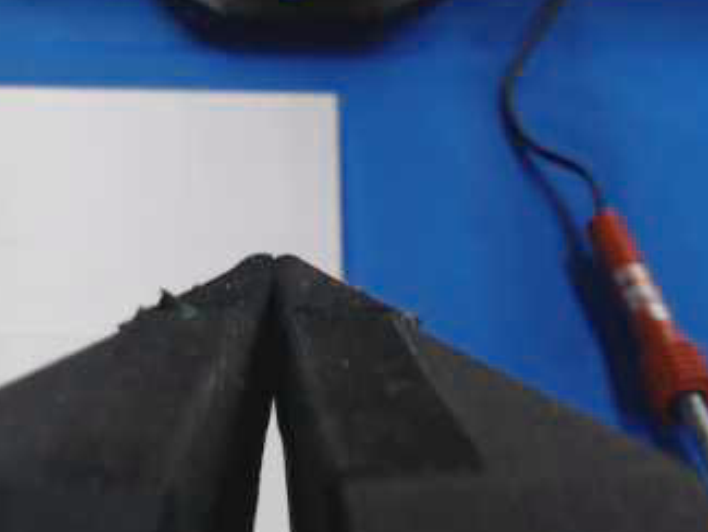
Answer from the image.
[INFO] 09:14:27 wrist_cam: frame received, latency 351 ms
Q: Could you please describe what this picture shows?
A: The picture shows a pair of dark gripper jaws above a blue surface, with a white sheet on the left, a red-handled corded tool on the right and part of a dark object at the top.
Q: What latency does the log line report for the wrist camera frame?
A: The log line reports a latency of 351 ms.
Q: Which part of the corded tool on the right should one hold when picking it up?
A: Its red handle
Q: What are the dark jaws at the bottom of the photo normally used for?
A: Gripping objects
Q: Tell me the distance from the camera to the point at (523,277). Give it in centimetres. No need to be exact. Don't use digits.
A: Fifty-eight centimetres
